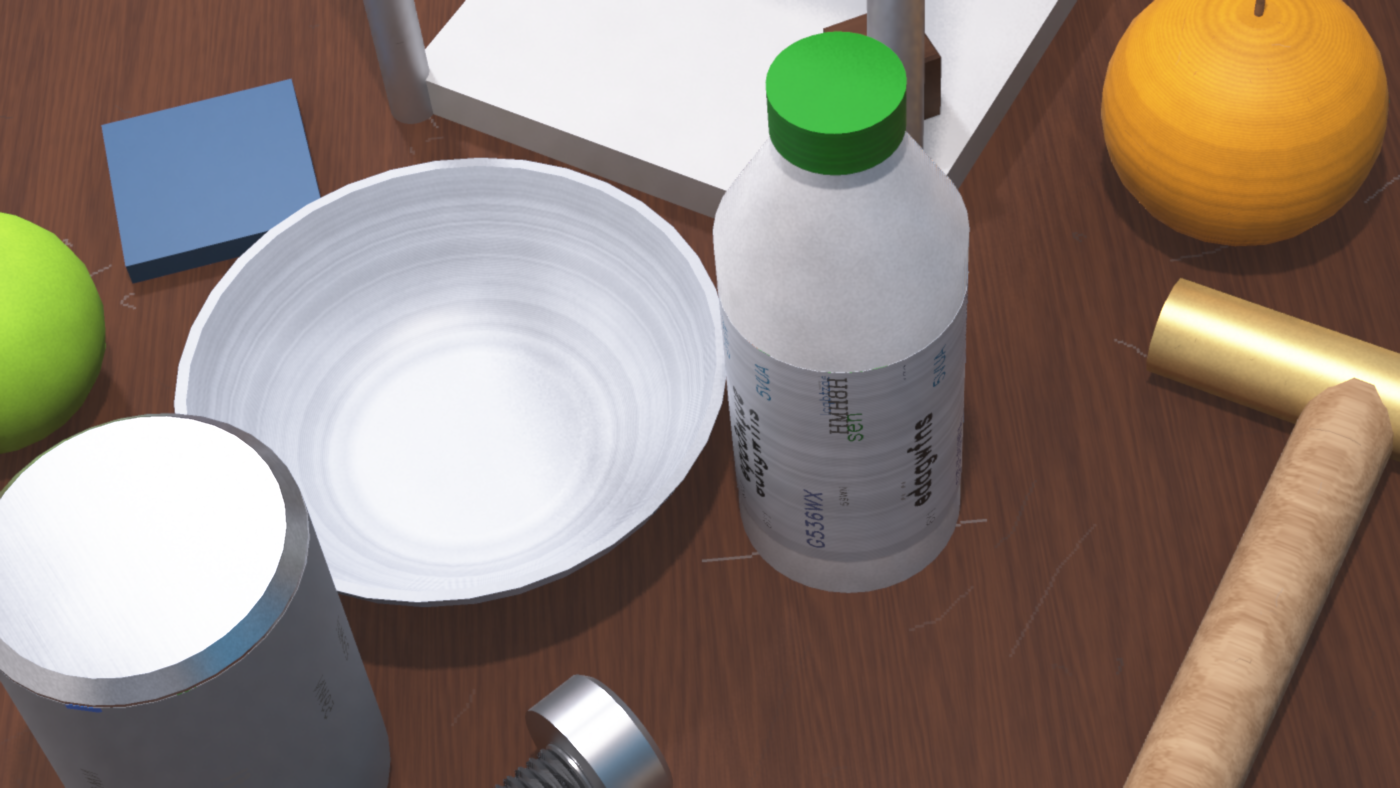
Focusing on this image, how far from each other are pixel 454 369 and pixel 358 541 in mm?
62

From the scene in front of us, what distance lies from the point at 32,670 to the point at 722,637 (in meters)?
0.187

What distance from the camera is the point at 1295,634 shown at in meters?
0.573

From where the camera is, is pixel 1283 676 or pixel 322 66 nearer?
pixel 1283 676

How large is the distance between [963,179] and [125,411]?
0.249m

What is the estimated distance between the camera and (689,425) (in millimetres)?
615

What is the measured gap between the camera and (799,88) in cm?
50.4

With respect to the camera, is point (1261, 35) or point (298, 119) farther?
point (298, 119)

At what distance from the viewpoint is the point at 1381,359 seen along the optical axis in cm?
61.3

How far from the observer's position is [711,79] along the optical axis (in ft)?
2.315

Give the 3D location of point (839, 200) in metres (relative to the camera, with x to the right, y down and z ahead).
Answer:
(0.030, -0.042, 0.512)

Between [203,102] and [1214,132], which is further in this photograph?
[203,102]

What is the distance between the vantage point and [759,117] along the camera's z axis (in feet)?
2.280

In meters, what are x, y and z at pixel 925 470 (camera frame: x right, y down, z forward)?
(0.055, 0.019, 0.580)

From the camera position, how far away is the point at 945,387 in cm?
56.1

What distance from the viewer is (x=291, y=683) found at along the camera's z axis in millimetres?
511

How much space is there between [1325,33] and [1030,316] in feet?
0.360
